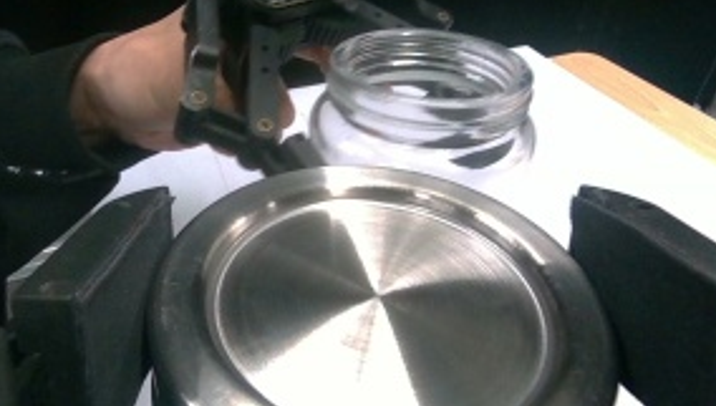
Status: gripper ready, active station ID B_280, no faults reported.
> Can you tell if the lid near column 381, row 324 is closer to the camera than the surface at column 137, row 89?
Yes.
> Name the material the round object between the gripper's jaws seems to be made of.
Shiny metal, likely steel
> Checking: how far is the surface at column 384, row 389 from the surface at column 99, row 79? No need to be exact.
Around 24 cm.
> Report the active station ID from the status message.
B_280
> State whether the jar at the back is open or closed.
The jar is open.
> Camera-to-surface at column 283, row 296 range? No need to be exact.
Around 8 cm.
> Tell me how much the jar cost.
Can't tell from the photo
